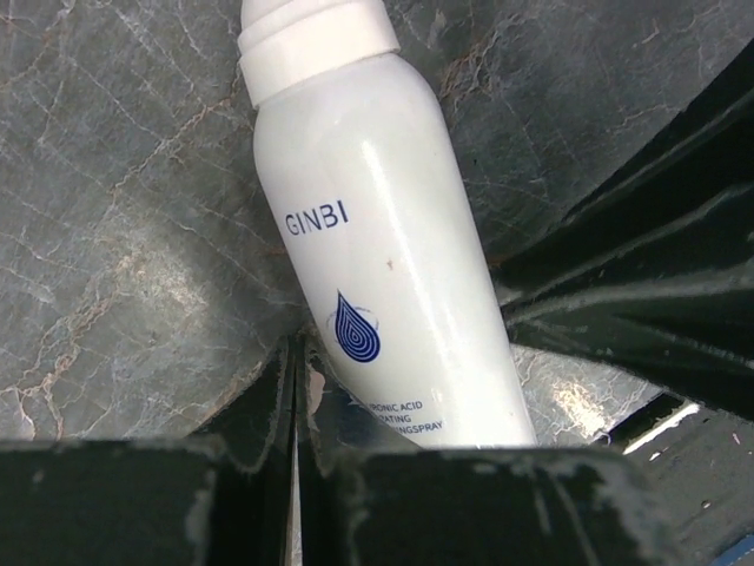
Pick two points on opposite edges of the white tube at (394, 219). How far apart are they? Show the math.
Actual size ≈ 4.0 cm
Edge pixels: (289, 251), (465, 199)
Size in pixels = √((465 - 289)² + (251 - 199)²) = 184 px
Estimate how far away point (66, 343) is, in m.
0.15
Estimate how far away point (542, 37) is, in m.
0.14
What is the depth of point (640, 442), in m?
0.17
